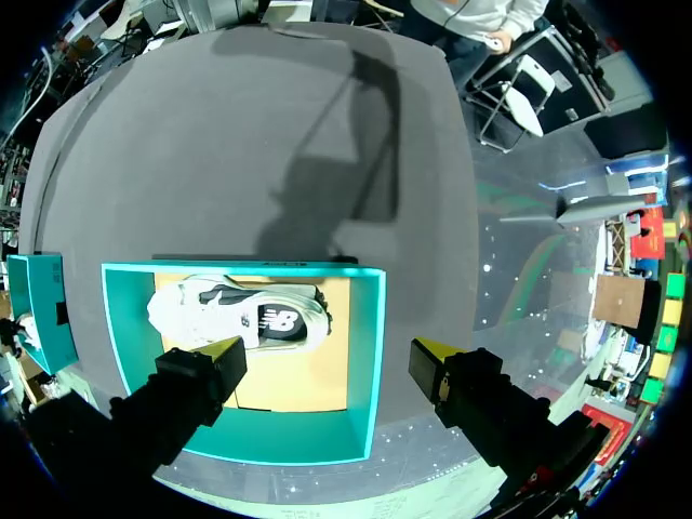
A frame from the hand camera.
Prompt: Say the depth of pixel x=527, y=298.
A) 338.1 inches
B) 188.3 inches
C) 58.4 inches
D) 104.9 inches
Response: C

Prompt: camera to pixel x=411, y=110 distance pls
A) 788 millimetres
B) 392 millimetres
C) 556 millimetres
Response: B

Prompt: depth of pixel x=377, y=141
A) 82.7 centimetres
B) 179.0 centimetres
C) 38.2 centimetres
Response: C

